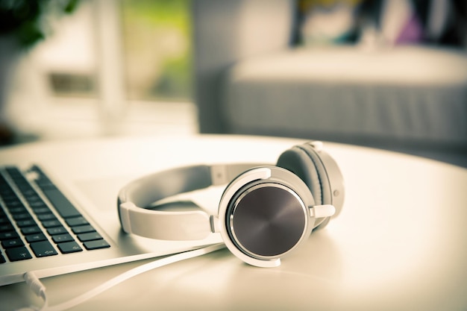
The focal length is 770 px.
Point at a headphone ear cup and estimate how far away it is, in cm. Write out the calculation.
Pixel: (302, 170)
Opposite edges: (286, 150), (321, 203)
Apparent span = sqrt((321 - 286)^2 + (203 - 150)^2) = 64 px
Physical span ≈ 5.5 cm
Depth = focal length * physical span / apparent span = 770 * 5.5 / 64 = 66.2 cm
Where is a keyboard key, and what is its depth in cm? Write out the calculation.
Pixel: (61, 203)
Opposite edges: (43, 189), (75, 216)
Apparent span = sqrt((75 - 43)^2 + (216 - 189)^2) = 42 px
Physical span ≈ 4.1 cm
Depth = focal length * physical span / apparent span = 770 * 4.1 / 42 = 75.2 cm
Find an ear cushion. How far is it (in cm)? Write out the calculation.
Pixel: (320, 173)
Opposite edges: (308, 144), (330, 203)
Apparent span = sqrt((330 - 308)^2 + (203 - 144)^2) = 63 px
Physical span ≈ 5.4 cm
Depth = focal length * physical span / apparent span = 770 * 5.4 / 63 = 66.0 cm
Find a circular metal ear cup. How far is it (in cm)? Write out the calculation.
Pixel: (265, 215)
Opposite edges: (238, 257), (292, 172)
Apparent span = sqrt((292 - 238)^2 + (257 - 172)^2) = 101 px
Physical span ≈ 7.9 cm
Depth = focal length * physical span / apparent span = 770 * 7.9 / 101 = 60.2 cm
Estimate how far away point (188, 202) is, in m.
0.777
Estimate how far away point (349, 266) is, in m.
0.628
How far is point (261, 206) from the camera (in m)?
0.608
